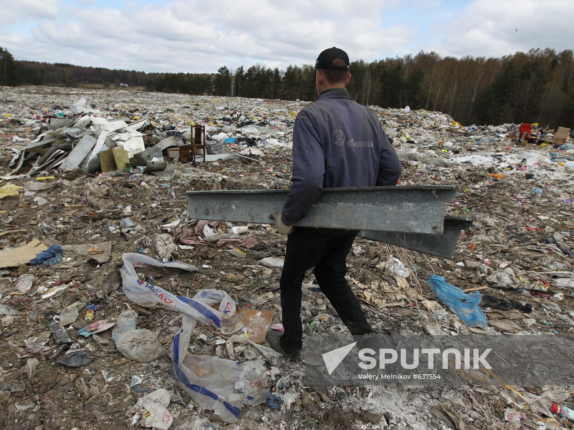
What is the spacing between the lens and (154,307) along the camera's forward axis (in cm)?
248

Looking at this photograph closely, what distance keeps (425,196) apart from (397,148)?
8826 millimetres

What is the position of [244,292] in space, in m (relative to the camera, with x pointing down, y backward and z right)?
(0.66, -2.83, -0.36)

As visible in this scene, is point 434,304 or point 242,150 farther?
point 242,150

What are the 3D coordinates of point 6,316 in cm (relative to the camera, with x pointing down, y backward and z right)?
(73, -234, -202)

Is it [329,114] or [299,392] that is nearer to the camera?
[329,114]

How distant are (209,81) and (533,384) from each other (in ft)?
134

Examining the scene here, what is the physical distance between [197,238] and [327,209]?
2.42 meters

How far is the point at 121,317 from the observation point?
2.32m

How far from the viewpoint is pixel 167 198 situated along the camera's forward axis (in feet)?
15.9

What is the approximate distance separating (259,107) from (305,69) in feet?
82.1

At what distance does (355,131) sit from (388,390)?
149 cm

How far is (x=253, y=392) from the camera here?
1815 millimetres

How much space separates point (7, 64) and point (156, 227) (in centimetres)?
4620

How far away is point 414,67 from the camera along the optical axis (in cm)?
4389

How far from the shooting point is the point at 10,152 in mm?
6980

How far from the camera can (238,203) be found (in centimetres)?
188

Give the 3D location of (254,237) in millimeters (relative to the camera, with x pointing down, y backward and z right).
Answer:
(265, -3867, -379)

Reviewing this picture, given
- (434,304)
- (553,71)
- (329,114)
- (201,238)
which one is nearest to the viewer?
(329,114)

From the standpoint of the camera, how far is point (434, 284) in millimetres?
3081

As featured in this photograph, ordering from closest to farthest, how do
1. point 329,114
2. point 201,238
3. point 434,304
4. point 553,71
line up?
point 329,114 < point 434,304 < point 201,238 < point 553,71

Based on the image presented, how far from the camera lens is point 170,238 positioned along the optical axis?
3.54m
